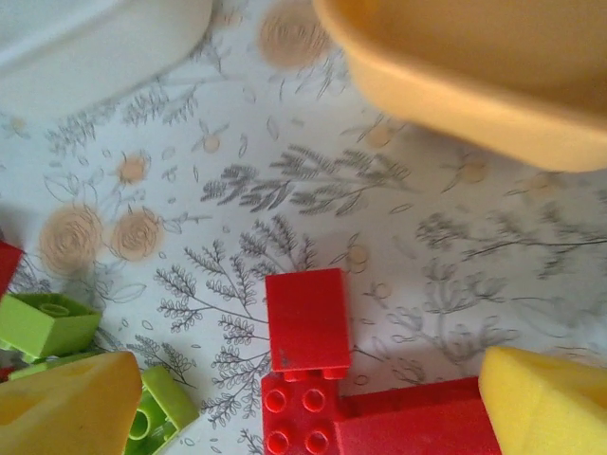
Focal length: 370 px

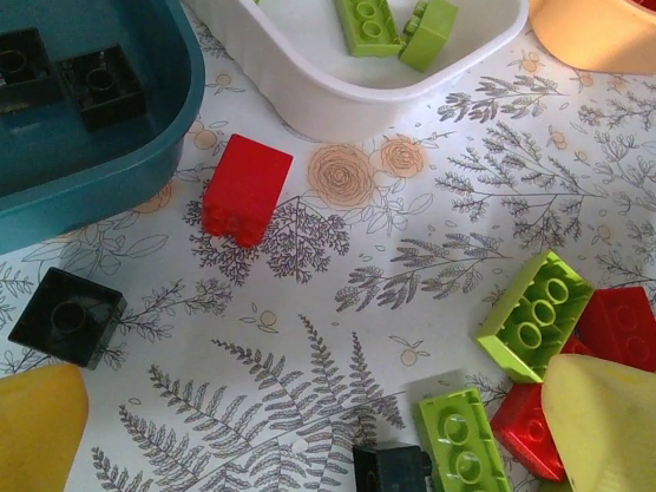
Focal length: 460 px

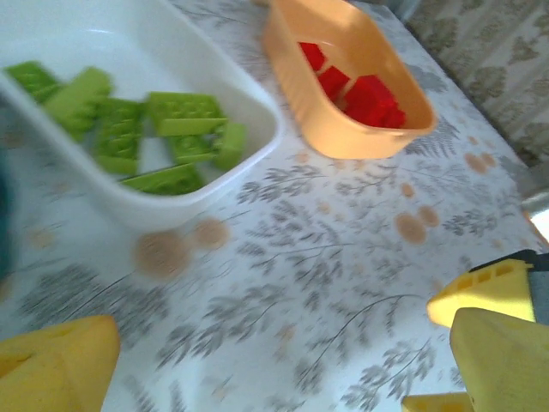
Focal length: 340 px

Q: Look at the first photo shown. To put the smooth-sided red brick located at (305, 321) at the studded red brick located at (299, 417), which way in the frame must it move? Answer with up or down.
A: Down
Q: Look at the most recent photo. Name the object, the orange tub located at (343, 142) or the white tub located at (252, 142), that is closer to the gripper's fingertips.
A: The white tub
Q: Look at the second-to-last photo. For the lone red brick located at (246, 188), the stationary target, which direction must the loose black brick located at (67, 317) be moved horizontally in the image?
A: Right
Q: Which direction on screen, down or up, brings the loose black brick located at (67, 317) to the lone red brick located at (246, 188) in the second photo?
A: Up
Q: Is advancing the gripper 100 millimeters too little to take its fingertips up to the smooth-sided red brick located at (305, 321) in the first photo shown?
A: No
